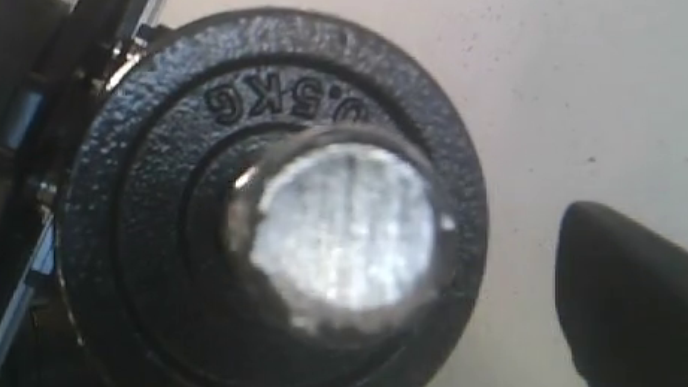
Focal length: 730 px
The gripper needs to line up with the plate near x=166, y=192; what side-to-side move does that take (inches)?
0.5 inches to the left

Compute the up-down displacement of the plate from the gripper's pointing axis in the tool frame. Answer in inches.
1.0 inches up

